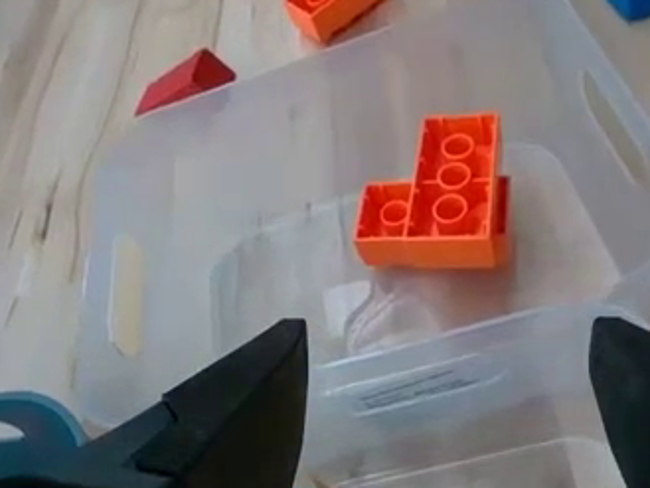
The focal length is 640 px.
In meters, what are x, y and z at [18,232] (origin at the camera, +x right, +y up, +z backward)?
(-0.178, 0.007, -0.392)

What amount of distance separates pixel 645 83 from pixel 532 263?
4.57 inches

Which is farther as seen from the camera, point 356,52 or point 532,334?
point 356,52

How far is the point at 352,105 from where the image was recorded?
35.9 centimetres

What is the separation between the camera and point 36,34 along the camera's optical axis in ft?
1.737

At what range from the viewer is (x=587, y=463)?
21.4 cm

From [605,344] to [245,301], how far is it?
224 mm

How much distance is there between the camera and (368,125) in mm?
346

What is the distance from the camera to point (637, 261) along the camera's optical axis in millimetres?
248

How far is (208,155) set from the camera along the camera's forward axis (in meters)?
0.375

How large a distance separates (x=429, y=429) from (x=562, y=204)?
11.7 cm

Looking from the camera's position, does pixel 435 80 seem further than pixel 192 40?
No

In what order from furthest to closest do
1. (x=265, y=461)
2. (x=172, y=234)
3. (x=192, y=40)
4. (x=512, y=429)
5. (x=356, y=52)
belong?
(x=192, y=40) > (x=356, y=52) > (x=172, y=234) > (x=512, y=429) > (x=265, y=461)

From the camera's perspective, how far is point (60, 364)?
32.2 centimetres

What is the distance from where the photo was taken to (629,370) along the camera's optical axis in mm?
88

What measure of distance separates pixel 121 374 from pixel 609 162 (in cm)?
22.1

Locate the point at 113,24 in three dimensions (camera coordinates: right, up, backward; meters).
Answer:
(-0.158, 0.166, -0.499)
